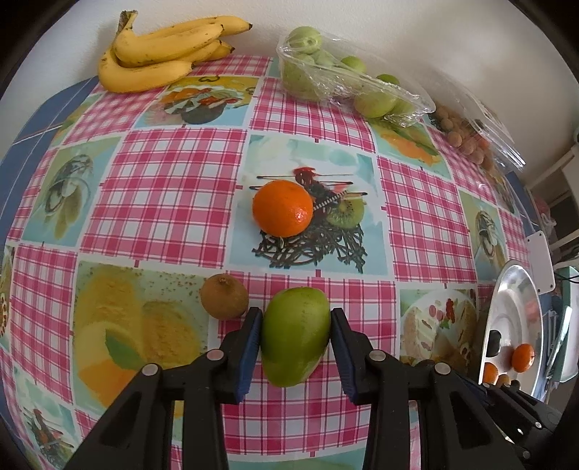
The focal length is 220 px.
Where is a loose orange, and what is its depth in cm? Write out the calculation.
Position in the image: (283, 209)
Opposite edges: (251, 208), (313, 208)
Size in pixels = 313 - 251 = 62 px
True size ~ 3.7 cm
Distance from the camera = focal length * true size / size in pixels = 220 * 3.7 / 62 = 13.1 cm
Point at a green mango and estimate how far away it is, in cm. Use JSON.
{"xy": [294, 347], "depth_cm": 9.7}
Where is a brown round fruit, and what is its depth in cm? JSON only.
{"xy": [224, 296], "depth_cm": 10.9}
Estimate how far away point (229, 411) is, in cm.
10.7
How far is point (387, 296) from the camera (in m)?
0.150
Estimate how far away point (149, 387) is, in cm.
5.4
